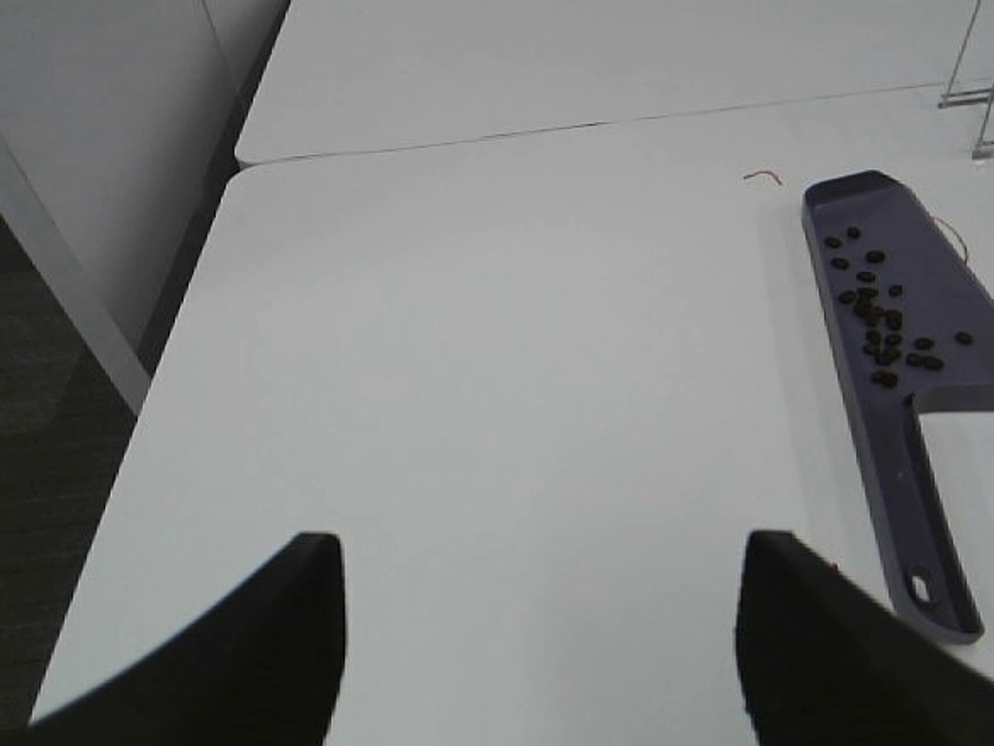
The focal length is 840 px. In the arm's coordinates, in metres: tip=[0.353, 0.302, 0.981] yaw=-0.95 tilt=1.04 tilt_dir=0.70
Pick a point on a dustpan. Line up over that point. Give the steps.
Dustpan: at (952, 349)
Going straight down, the gripper lands: below the picture
Gap right in the picture: about 0.201 m
Gap up in the picture: about 0.248 m
Picture right, in the arm's axes = (cos(yaw), sin(yaw)) = (cos(-0.95), sin(-0.95)) = (0.582, -0.813)
Picture up, in the arm's axes = (-sin(yaw), cos(yaw)) = (0.813, 0.582)
Move = gap right * picture right + gap up * picture up = 0.201 * (0.582, -0.813) + 0.248 * (0.813, 0.582) = (0.319, -0.019) m
New position = tip + move = (0.353, 0.302) + (0.319, -0.019) = (0.672, 0.283) m
Distance to move = sqrt(0.319^2 + (-0.019)^2) = 0.320 m
Lined up before the move (within 0.02 m)? 0.320 >= 0.02, so no
